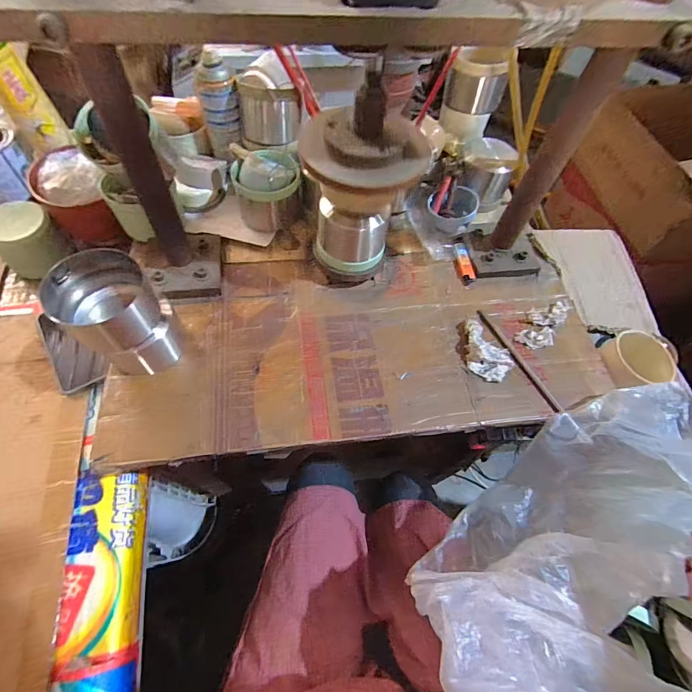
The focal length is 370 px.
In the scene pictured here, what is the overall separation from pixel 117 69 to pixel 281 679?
68.5cm

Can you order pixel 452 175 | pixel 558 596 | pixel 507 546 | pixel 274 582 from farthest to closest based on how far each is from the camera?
pixel 452 175 > pixel 274 582 > pixel 507 546 > pixel 558 596

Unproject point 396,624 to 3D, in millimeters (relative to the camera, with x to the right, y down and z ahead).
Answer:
(70, 392, 506)

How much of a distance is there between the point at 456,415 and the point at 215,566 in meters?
0.842

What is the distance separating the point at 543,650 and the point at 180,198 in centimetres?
74.0

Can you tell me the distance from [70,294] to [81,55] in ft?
0.778

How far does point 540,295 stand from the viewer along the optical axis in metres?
0.624

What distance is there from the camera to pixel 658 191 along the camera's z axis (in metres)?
1.284

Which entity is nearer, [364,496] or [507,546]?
[507,546]

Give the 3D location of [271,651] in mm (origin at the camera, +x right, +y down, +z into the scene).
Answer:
(-97, 396, 461)

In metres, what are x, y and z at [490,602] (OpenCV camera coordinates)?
(0.146, 0.261, 0.370)

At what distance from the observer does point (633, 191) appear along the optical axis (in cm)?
142.0

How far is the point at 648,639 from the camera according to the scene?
0.499 m

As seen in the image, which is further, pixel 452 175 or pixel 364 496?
pixel 364 496

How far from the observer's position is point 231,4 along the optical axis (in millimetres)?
288

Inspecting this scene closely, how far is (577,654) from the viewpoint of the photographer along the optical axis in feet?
1.116

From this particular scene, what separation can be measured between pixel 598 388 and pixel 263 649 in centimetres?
58.6

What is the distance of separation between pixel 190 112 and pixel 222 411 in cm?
51.4

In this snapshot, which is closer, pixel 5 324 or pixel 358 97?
pixel 358 97

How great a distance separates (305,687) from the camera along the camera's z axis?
430 mm

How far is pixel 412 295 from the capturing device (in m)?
0.600

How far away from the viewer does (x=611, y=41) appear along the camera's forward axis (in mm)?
350

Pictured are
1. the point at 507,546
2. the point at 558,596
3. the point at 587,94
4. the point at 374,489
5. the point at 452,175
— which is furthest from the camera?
the point at 374,489
